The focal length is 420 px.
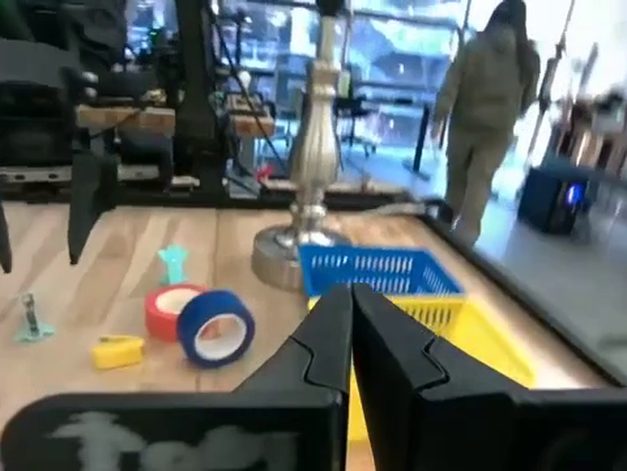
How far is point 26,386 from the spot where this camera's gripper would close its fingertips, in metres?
0.320

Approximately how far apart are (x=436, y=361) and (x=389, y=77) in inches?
185.89

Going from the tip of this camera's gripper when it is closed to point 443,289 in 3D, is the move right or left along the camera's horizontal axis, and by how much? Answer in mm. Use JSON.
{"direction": "right", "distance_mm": 122}

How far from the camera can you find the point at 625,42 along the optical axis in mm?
3390

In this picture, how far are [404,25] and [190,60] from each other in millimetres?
4226

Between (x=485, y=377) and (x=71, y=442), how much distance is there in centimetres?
5.3

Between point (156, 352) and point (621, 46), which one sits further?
point (621, 46)

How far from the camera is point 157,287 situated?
18.36 inches

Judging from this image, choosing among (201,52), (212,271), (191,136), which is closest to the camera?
(212,271)

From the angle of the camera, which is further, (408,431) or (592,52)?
(592,52)

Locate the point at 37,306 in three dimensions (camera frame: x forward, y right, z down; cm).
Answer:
(41.1, -26.7, 6.9)

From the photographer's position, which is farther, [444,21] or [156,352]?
[444,21]

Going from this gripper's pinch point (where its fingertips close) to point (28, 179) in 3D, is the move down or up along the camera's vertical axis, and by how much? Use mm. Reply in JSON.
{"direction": "up", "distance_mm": 58}

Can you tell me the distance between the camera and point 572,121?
11.513 ft

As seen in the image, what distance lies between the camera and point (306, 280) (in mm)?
401

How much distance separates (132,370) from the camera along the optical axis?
34.3 cm

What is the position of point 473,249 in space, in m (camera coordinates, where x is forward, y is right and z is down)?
(0.622, 0.235, 0.020)

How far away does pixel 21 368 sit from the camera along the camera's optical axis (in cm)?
33.4

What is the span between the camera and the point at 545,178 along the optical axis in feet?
11.034

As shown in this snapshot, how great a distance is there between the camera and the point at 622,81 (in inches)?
135.44

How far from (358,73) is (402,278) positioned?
4299 millimetres

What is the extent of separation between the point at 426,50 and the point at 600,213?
226.0cm

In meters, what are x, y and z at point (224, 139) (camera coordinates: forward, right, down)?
(0.673, -0.141, -0.152)

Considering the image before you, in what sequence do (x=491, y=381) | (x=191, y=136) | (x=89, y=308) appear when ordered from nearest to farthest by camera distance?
(x=491, y=381) → (x=89, y=308) → (x=191, y=136)

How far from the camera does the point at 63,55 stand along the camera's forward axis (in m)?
0.278

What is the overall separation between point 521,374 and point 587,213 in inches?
147.48

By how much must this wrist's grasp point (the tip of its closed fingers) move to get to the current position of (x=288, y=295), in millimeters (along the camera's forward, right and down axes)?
(371, -40, 48)
